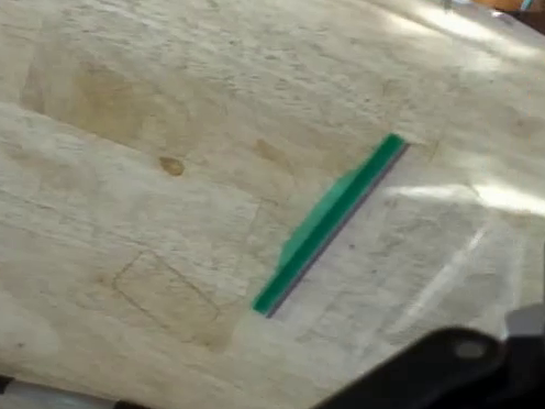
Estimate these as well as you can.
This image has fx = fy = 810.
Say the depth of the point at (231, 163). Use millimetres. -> I'd estimate 586 millimetres.
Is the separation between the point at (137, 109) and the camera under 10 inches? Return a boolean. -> false
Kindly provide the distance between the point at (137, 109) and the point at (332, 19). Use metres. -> roughly 0.149 metres
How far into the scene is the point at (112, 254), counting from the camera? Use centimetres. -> The depth is 62.4 centimetres.
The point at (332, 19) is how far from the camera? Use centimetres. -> Looks like 54.2 centimetres.
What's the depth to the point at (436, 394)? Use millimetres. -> 107 millimetres.
